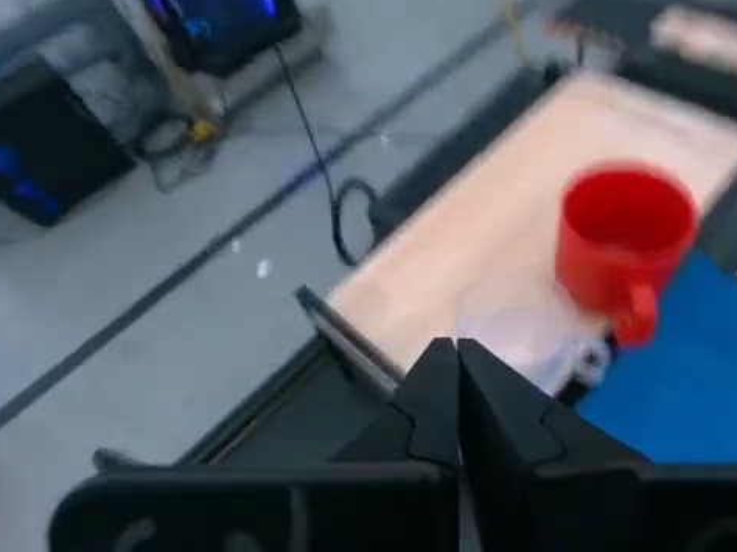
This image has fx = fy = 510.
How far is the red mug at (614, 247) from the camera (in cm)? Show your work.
True size ~ 10.8 cm
Opposite edges: (588, 310), (650, 167)
Size in the image = sqrt((650 - 588)**2 + (310 - 167)**2) = 156 px
Distance from the camera = focal length * true size / size in the image = 510 * 10.8 / 156 = 35.3 cm
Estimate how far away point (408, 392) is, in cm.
7.9
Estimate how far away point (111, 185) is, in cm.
212.4
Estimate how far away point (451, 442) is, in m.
0.064
